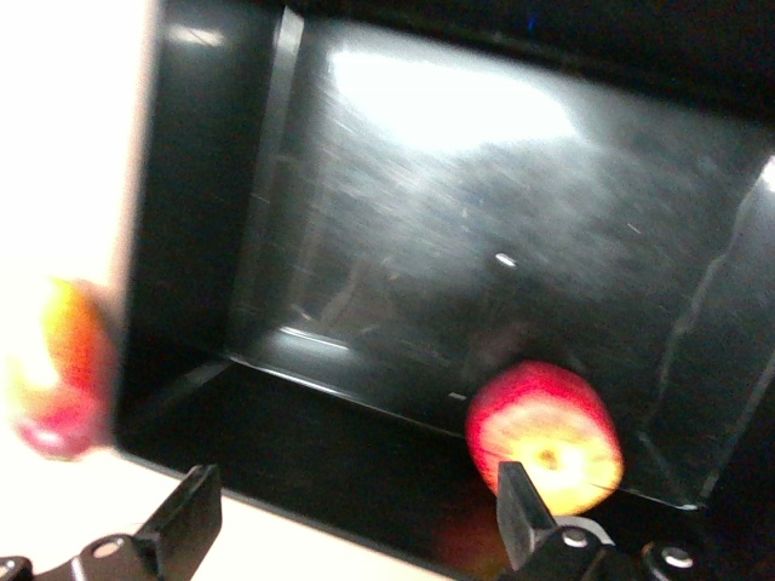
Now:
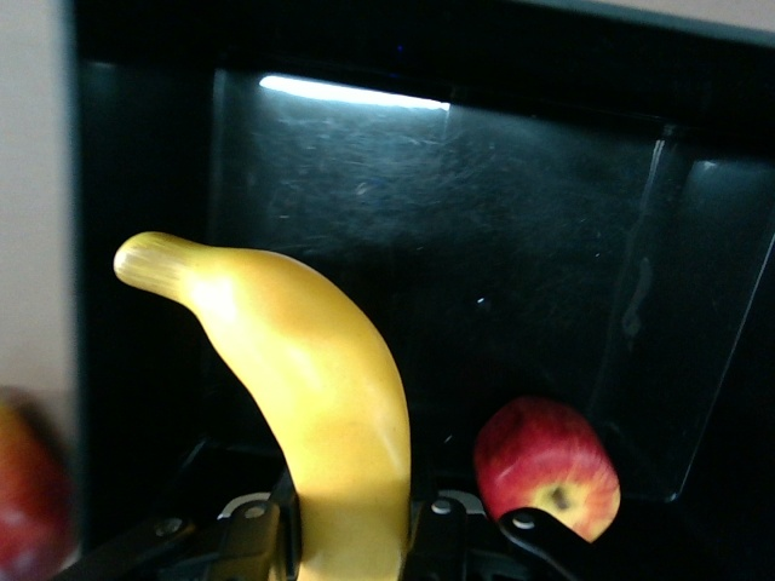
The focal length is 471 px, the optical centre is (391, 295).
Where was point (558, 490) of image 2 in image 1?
[550, 450]
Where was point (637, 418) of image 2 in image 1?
[659, 411]
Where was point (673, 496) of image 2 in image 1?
[690, 506]
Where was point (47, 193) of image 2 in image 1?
[134, 106]
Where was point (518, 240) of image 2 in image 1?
[552, 200]
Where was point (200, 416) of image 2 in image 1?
[228, 331]
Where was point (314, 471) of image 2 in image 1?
moved
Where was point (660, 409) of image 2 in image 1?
[686, 407]
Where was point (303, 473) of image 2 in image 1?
moved
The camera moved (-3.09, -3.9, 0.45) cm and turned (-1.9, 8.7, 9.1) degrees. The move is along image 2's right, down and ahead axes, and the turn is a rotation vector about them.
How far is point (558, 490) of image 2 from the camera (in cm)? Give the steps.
Match in image 1: (550, 450)
Lens distortion: small
With the camera's turn undone = (550, 450) rotated by (1.9, -8.7, -9.1) degrees = (493, 407)
Disparity in y = 407 − 490 = -83 px
Pixels from centre = 407 − 295 = 112 px
Depth = (focal length × move down − pixels from centre × move ahead) / disparity = (471 × (-3.9) − 112 × 0.45) / (-83) = (-1836.9 − 50.4) / (-83) = -1887.3 / (-83) = 22.7 cm
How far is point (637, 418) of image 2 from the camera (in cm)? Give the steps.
Match in image 1: (659, 411)
Lens distortion: small
With the camera's turn undone = (659, 411) rotated by (1.9, -8.7, -9.1) degrees = (582, 352)
Disparity in y = 352 − 418 = -66 px
Pixels from centre = 352 − 295 = 57 px
Depth = (focal length × move down − pixels from centre × move ahead) / disparity = (471 × (-3.9) − 57 × 0.45) / (-66) = (-1836.9 − 25.65) / (-66) = -1862.55 / (-66) = 28.2 cm
